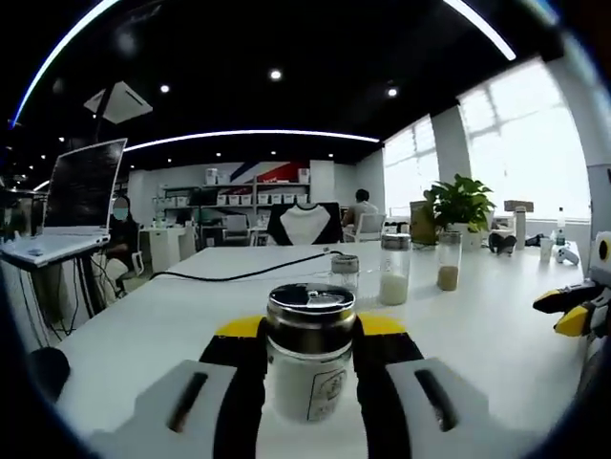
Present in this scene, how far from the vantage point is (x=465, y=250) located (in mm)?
724

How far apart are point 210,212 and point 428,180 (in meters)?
4.93

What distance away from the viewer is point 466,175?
2.02 m

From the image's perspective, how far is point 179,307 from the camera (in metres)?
0.28

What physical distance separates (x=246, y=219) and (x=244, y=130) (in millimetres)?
1985

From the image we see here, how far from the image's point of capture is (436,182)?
890 mm

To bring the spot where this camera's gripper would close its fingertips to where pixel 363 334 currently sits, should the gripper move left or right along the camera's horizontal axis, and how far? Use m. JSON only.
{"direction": "right", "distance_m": 0.027}

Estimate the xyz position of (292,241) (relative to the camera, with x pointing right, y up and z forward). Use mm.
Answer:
(-120, -81, 1225)

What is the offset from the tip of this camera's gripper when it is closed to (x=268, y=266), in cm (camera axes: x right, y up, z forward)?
(-13.7, -7.1, 50.1)

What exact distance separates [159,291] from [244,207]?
4.81 meters

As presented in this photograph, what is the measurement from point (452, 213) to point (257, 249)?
3.175ft

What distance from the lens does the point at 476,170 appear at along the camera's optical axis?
6.137 ft

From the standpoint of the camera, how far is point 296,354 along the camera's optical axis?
3.18 inches

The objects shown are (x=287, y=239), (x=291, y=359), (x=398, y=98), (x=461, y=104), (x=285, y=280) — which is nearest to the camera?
(x=291, y=359)

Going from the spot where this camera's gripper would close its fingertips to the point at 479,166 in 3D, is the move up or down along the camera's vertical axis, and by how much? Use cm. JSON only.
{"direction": "up", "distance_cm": 83.4}

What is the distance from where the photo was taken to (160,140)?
121.62 inches

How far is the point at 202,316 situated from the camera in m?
0.26

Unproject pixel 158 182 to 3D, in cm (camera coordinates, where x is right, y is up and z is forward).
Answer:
(-441.9, 132.5, 444.2)

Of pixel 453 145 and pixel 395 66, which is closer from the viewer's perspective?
pixel 395 66

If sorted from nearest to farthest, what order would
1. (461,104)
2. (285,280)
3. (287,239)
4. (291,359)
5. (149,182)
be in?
(291,359)
(285,280)
(287,239)
(461,104)
(149,182)

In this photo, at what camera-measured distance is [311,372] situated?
80 millimetres

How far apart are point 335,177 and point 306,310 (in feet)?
17.95

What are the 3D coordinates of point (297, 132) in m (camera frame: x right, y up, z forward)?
(-0.284, 1.830, 3.538)

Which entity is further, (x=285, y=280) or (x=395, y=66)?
(x=395, y=66)

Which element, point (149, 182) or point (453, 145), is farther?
point (149, 182)

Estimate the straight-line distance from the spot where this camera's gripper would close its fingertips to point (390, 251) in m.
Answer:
0.23

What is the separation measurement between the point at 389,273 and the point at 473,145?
109.24 inches
